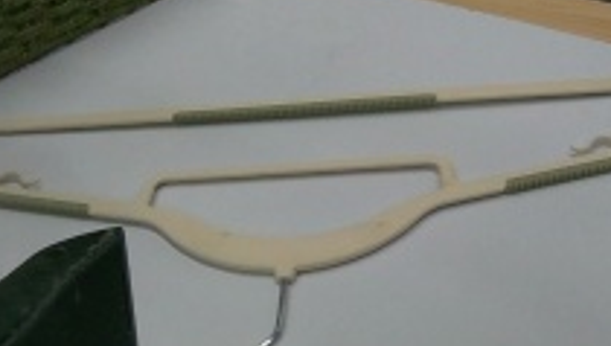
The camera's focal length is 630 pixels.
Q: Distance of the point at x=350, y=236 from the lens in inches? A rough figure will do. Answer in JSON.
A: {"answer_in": 11}
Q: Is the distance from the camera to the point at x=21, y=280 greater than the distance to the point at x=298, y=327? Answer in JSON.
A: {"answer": false}
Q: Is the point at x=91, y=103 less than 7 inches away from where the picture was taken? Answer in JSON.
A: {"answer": false}
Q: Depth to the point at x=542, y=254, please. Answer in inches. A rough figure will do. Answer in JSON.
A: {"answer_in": 10}
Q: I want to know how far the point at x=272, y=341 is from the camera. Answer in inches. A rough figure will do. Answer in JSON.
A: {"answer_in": 10}
